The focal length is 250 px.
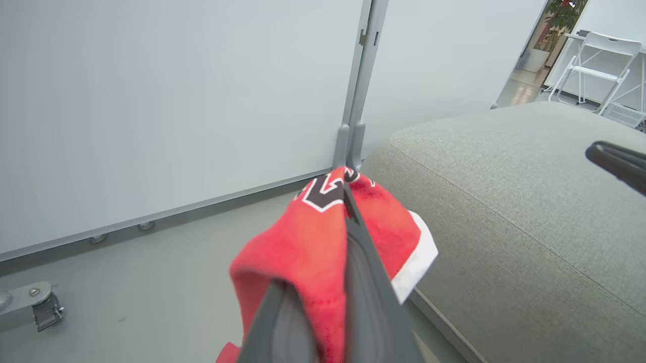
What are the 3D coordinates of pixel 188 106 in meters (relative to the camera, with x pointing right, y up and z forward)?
(-0.288, 0.149, 0.520)

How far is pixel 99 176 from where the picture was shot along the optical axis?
18.88 inches

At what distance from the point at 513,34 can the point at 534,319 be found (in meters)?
1.279

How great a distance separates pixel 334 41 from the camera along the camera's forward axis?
616 millimetres

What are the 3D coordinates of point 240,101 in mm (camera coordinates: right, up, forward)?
(-196, 176, 580)

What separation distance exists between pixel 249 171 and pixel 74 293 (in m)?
0.435

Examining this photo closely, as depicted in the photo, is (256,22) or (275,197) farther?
(275,197)

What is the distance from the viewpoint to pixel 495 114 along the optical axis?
677 mm

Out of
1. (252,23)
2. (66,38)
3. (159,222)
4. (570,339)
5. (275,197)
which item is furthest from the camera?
(275,197)

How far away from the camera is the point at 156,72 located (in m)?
0.455

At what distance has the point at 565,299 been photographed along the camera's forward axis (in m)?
0.294

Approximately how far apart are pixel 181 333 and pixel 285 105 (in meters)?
0.543

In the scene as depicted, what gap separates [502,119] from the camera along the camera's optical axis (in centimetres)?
63.6

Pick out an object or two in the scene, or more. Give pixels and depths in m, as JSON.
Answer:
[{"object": "seat", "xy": [504, 202], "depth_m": 0.372}]

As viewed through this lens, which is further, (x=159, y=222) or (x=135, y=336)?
(x=159, y=222)

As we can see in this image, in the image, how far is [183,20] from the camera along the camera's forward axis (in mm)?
428

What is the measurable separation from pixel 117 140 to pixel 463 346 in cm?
74.5

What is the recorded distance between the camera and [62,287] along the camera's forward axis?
1.473 feet
